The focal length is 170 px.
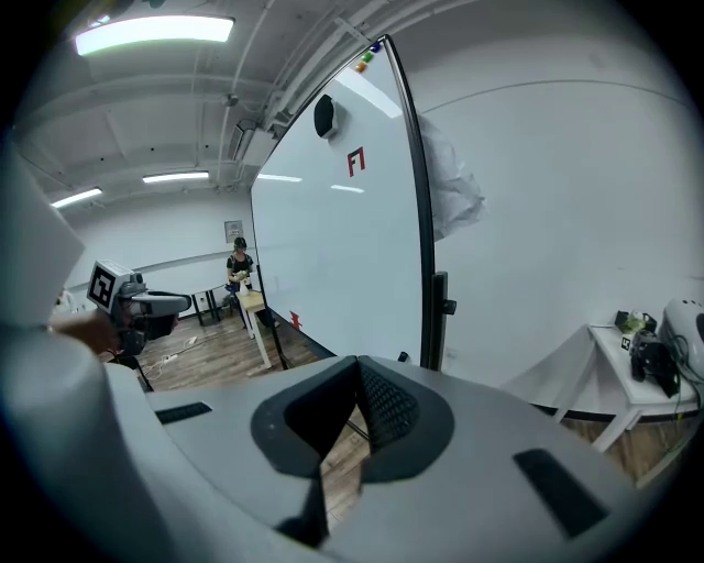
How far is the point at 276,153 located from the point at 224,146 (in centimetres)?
270.2

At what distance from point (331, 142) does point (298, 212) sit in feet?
0.861

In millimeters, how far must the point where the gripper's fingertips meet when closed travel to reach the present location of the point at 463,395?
76

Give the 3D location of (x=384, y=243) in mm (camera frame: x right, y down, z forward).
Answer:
(58, -68, 322)

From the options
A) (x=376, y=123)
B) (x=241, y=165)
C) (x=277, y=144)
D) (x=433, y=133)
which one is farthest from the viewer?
(x=241, y=165)

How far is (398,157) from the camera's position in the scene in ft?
0.841

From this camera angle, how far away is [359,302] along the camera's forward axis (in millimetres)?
413

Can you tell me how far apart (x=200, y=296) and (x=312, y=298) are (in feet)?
13.893

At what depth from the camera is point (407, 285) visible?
30.4cm

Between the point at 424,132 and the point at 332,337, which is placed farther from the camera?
the point at 332,337

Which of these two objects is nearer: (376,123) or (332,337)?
(376,123)

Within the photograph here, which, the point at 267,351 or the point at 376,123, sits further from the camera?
the point at 267,351

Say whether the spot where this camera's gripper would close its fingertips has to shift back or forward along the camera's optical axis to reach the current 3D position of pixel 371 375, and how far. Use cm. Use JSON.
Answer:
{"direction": "back", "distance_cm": 2.8}

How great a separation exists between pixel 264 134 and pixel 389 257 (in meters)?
2.679

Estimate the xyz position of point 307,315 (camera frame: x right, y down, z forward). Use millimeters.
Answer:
(-198, 154, 660)

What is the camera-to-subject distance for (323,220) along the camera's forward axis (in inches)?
17.64

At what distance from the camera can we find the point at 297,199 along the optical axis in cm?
53.4

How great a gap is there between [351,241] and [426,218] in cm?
18.5

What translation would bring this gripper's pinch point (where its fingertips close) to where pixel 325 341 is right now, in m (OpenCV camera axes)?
(-0.108, 0.189, 0.494)

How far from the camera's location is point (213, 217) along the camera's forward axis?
3241mm

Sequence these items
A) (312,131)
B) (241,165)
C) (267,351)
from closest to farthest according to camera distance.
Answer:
(312,131), (267,351), (241,165)

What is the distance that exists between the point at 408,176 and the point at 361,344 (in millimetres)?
416

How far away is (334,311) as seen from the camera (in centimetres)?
50.3

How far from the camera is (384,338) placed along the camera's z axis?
0.375m

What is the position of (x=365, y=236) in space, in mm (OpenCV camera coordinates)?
(22, -89, 353)

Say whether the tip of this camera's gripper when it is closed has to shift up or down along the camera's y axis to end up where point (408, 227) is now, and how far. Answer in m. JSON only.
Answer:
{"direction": "up", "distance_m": 0.143}

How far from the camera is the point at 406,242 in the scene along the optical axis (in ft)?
0.941
